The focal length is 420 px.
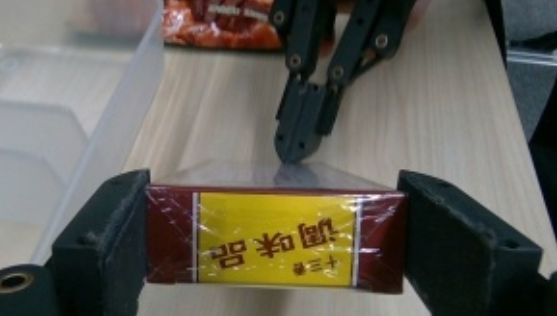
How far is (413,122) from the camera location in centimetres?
25.7

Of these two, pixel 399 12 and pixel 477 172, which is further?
pixel 477 172

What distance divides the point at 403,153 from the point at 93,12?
8.43 inches

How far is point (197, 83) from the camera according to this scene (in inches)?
10.54

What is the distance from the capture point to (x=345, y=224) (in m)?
0.089

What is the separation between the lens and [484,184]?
0.232 meters

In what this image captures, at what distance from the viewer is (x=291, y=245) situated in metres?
0.089

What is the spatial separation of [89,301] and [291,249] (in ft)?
0.137

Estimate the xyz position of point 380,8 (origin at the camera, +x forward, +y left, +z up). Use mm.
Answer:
(185, -43, 63)

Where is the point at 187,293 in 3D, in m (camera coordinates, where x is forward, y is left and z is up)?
(0.183, 0.041, -0.061)

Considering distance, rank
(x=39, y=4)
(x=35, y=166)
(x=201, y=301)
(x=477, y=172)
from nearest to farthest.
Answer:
(x=35, y=166) → (x=201, y=301) → (x=477, y=172) → (x=39, y=4)

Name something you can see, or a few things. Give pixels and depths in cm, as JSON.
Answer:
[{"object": "yellow label", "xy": [276, 237], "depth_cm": 8.8}]

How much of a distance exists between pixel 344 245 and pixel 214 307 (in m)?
0.110

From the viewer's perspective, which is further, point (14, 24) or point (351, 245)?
point (14, 24)

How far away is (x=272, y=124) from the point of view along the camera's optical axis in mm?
249

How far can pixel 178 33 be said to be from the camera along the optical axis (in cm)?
28.6

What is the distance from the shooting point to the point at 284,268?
0.292 ft
